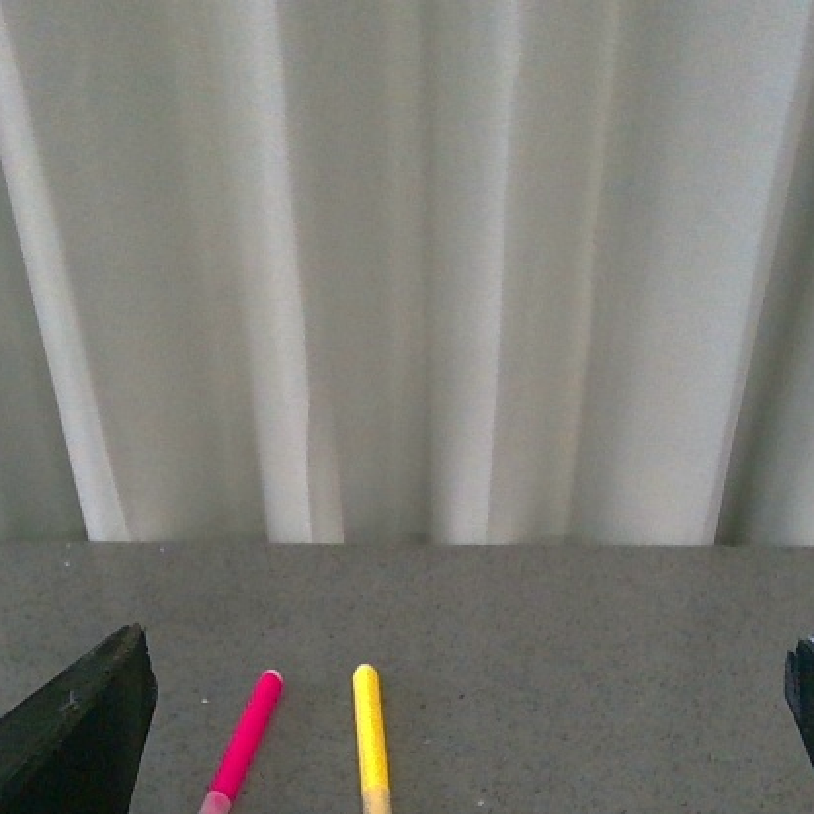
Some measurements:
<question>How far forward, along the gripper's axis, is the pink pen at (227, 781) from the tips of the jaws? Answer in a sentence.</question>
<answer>Depth-wise, along the approach, the pink pen at (227, 781) lies in front of the fingers by 208 mm.</answer>
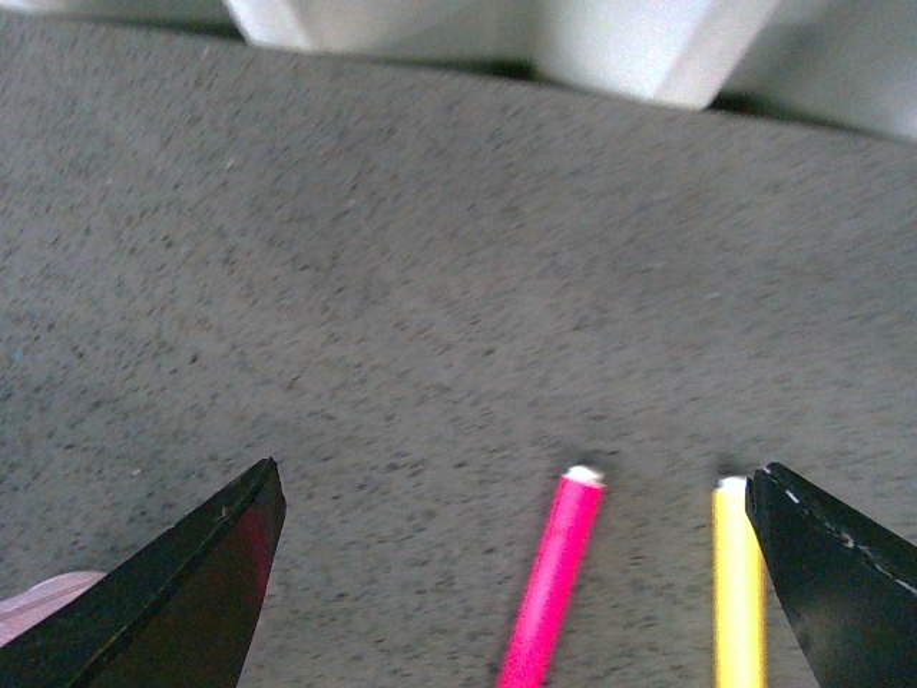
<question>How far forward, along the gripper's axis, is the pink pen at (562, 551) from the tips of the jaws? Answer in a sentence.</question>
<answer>Depth-wise, along the approach, the pink pen at (562, 551) lies in front of the fingers by 67 mm.</answer>
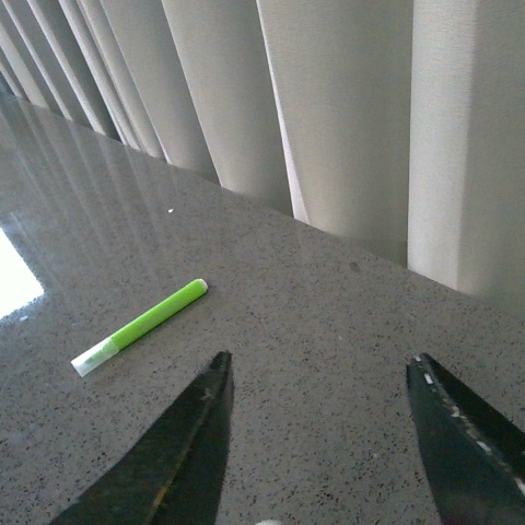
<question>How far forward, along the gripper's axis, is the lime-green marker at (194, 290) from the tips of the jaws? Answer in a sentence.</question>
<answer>Depth-wise, along the approach, the lime-green marker at (194, 290) lies in front of the fingers by 260 mm.</answer>
